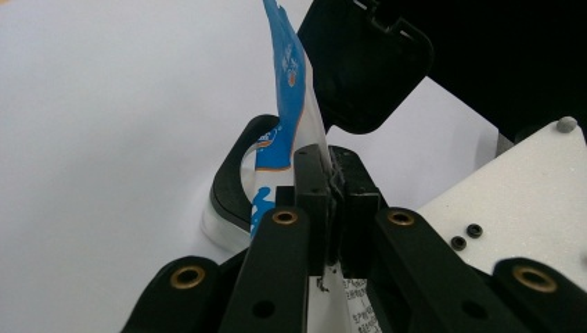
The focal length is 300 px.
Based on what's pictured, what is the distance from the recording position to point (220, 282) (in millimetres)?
62

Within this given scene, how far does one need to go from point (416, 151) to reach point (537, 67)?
0.937ft

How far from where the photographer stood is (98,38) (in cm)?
26.9

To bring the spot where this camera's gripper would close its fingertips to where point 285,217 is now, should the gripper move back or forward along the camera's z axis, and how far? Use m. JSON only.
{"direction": "back", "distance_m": 0.033}

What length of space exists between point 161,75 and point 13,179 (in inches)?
5.36

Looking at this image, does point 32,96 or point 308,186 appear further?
point 32,96

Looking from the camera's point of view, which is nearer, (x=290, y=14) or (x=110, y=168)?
(x=110, y=168)

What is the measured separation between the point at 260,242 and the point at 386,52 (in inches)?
5.48

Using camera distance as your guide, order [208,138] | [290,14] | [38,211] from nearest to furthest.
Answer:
1. [38,211]
2. [208,138]
3. [290,14]

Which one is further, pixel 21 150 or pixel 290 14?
pixel 290 14

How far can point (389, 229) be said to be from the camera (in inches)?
2.81

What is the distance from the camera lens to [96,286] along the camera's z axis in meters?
0.19

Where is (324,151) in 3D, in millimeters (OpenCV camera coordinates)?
(12, -6, 113)

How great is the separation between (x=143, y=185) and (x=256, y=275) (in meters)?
0.20

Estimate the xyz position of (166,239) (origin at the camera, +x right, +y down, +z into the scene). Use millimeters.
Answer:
(-92, 53, 218)

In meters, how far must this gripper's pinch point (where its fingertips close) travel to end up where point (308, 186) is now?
0.03

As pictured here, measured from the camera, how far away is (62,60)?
248mm

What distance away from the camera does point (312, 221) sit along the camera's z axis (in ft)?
0.27

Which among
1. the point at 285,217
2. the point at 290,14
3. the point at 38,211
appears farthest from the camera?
the point at 290,14

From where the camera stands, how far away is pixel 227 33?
1.072ft

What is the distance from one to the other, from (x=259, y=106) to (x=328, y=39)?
140 mm

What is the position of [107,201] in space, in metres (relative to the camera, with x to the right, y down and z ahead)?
(-0.134, 0.025, 0.215)

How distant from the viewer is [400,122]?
14.25 inches

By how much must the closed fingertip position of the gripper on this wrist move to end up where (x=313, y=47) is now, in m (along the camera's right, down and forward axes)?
(0.002, -0.072, 0.065)

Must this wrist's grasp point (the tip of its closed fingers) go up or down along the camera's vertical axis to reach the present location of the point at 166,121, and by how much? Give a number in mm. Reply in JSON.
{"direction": "up", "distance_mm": 41}

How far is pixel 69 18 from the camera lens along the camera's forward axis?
0.27m

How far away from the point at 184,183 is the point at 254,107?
0.339 feet
